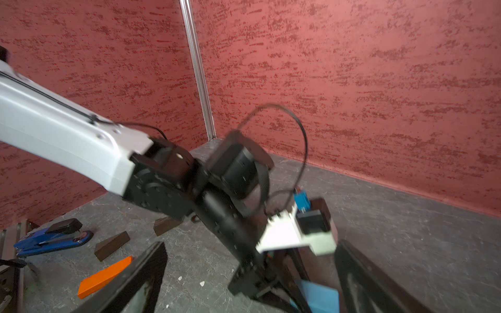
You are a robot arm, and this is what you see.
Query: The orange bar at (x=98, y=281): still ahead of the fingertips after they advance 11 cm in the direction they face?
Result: Yes
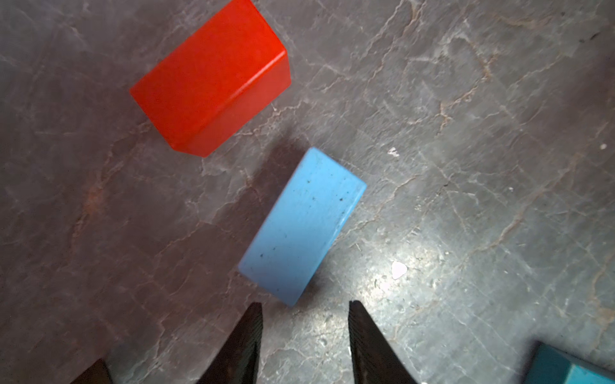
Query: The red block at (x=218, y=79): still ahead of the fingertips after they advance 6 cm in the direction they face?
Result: No
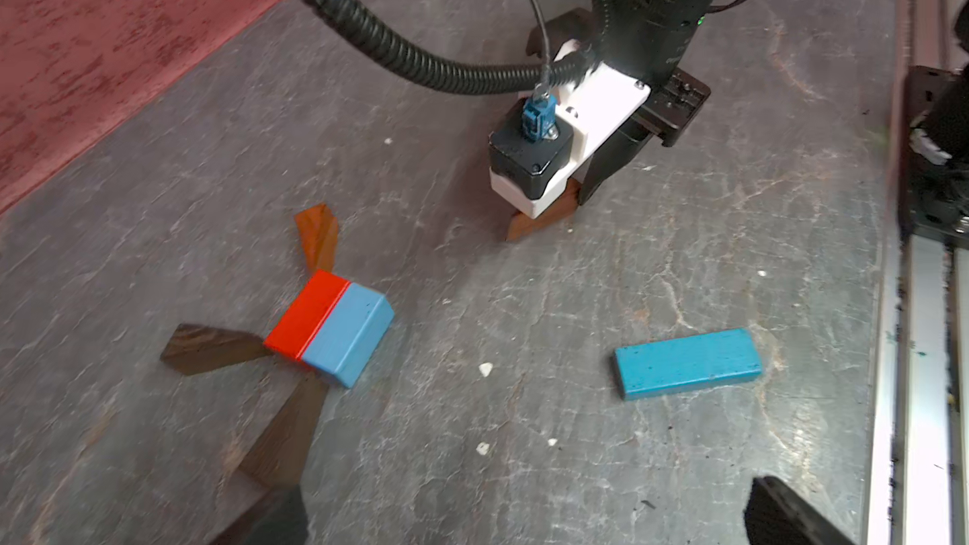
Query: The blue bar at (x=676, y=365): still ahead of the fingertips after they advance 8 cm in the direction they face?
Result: Yes
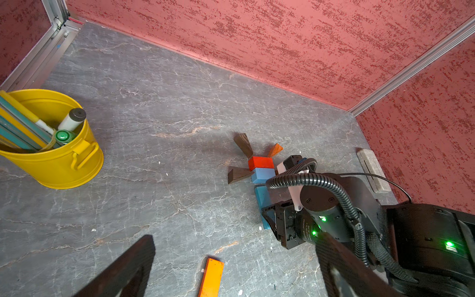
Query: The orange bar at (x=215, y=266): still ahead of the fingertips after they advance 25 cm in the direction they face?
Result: No
